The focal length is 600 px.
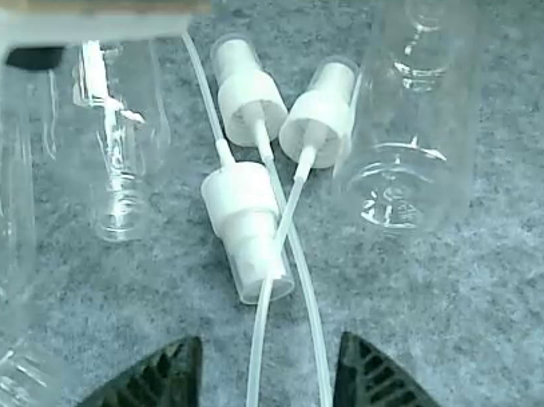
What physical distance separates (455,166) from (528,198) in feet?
0.089

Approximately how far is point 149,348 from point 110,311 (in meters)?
0.018

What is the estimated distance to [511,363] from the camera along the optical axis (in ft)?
0.592

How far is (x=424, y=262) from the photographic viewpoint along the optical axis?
19.9 centimetres

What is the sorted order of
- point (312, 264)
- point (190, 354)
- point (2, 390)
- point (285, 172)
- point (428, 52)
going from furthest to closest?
point (428, 52), point (285, 172), point (312, 264), point (2, 390), point (190, 354)

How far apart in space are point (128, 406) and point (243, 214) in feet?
0.314

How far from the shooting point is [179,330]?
0.594ft

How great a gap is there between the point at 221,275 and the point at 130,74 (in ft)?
0.320

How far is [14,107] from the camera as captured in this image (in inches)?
9.00

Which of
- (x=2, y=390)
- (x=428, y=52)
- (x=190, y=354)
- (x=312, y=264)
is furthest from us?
(x=428, y=52)

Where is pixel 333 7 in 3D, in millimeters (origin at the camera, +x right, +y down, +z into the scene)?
(27, -86, 271)

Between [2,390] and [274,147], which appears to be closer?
[2,390]

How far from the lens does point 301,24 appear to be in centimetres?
26.4

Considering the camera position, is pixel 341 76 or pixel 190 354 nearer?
pixel 190 354

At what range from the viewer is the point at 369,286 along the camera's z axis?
193 millimetres

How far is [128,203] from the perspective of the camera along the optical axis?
0.590 feet

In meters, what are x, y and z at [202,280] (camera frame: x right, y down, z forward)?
(-0.022, 0.025, 0.191)

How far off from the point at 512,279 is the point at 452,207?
0.031m

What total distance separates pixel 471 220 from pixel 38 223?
0.147 m

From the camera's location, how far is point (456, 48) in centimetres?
25.9

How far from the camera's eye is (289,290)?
185 mm

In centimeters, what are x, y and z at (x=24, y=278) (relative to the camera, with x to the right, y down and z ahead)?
(-7.9, 2.4, 18.8)

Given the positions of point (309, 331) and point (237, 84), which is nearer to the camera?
point (309, 331)
